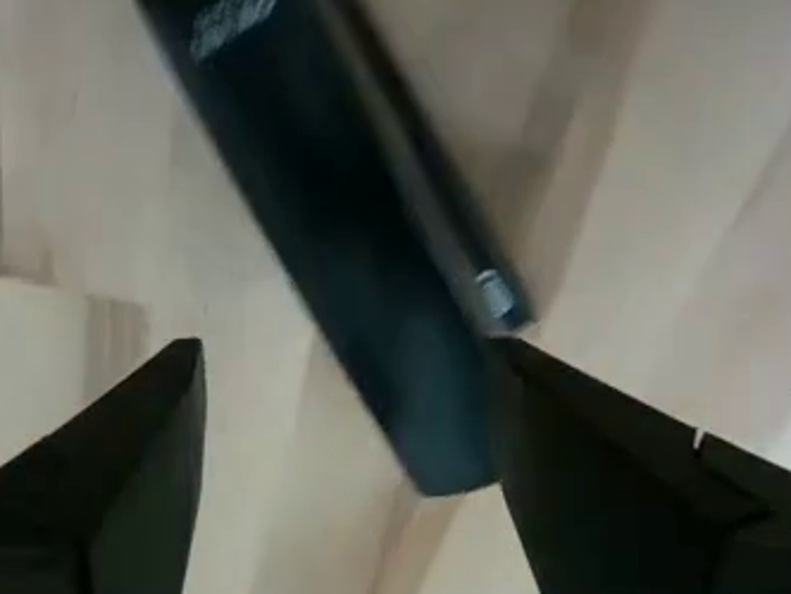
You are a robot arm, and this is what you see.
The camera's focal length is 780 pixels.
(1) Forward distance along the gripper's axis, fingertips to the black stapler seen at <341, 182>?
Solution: Roughly 0.036 m ahead of the tips.
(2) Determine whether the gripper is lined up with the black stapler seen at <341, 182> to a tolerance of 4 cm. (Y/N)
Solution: Y
